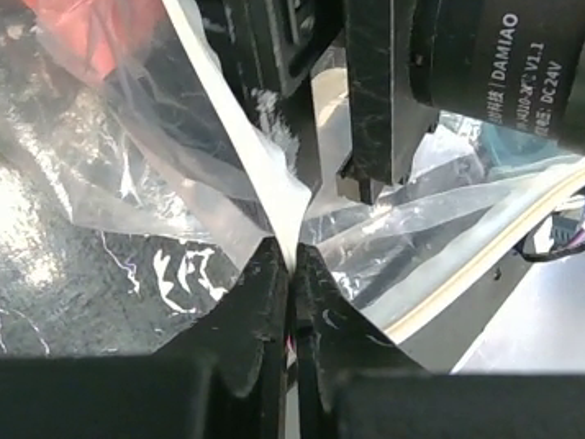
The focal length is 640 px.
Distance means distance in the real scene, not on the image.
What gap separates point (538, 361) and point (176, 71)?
560 mm

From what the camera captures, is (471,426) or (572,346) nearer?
(471,426)

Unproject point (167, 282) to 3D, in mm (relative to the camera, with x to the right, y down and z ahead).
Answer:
(-57, 29, 299)

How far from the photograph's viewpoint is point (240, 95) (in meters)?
0.136

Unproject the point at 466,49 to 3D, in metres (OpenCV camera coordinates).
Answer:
(0.034, -0.034, 0.124)

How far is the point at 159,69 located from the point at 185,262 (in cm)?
15.0

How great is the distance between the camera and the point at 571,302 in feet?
2.138

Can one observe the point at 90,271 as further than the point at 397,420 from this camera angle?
Yes

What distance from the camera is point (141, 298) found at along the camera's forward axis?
0.291 meters

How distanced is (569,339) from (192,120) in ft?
2.021

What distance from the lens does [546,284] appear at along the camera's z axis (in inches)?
23.52

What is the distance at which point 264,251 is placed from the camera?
13.8 centimetres

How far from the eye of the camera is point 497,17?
118 millimetres

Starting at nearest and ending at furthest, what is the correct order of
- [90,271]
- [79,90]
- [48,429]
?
1. [48,429]
2. [79,90]
3. [90,271]

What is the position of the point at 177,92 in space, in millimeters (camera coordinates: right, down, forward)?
(-30, -33, 164)

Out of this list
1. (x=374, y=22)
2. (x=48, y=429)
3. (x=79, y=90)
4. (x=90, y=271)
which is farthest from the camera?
(x=90, y=271)

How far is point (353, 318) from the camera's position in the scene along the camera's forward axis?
10.0 centimetres

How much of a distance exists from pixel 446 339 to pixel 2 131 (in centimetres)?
35.9

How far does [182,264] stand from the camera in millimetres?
302

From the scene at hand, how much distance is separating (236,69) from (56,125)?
134 mm

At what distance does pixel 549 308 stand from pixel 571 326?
0.073 meters

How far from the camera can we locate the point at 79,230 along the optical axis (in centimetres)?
26.1
